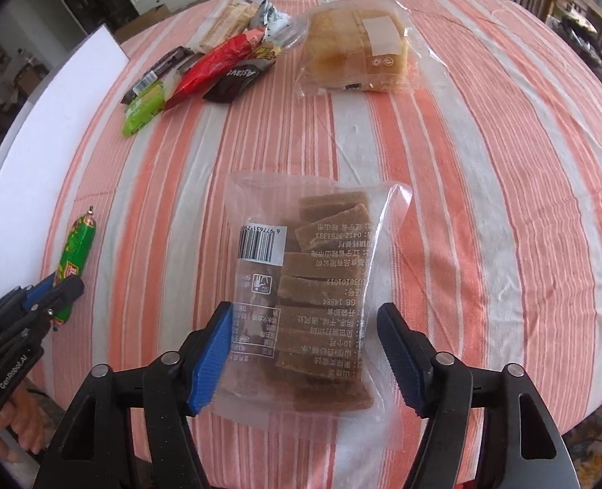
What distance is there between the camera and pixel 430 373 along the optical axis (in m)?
0.066

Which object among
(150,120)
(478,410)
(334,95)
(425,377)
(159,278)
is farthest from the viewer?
(150,120)

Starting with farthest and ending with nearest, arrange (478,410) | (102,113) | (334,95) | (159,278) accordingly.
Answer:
(102,113)
(334,95)
(159,278)
(478,410)

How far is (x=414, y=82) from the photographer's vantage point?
0.164 m

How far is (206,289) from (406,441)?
0.455 feet

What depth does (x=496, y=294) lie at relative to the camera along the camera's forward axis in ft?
0.362

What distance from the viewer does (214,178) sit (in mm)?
165

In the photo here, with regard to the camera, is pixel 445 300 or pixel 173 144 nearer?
pixel 445 300

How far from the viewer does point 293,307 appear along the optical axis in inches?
4.02

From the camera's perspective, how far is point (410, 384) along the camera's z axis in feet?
0.234

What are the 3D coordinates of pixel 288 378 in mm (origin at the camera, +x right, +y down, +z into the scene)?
(-6, 59, 104)

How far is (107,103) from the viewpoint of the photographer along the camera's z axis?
0.257m

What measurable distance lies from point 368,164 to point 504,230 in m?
0.093

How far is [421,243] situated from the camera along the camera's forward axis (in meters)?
0.127

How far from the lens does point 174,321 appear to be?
13.8 cm

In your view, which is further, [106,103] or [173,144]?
[106,103]

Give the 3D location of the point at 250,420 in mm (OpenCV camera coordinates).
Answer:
(-27, 94, 114)

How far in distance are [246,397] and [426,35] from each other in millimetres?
351

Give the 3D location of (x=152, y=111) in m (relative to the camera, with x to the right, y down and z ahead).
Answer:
(-0.146, -0.130, 0.201)

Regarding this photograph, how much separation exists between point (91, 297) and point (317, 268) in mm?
188

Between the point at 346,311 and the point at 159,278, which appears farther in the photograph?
the point at 159,278

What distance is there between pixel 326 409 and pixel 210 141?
0.625 ft

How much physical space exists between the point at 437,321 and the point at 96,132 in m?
0.398
